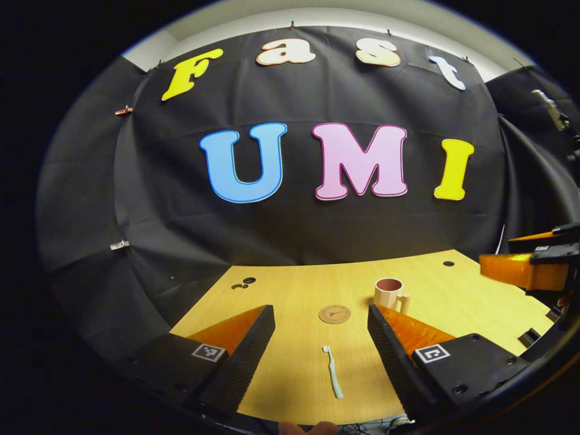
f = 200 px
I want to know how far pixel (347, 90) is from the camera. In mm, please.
It's 317 millimeters away.
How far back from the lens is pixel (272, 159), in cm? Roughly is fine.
Estimated at 40 centimeters.
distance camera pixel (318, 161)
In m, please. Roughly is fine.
Pixel (318, 161) sits about 0.39 meters away.
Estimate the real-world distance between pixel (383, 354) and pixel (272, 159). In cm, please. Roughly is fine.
Best guess: 41 centimeters.
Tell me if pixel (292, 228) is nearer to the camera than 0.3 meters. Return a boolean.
False
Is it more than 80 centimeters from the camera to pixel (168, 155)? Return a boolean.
False
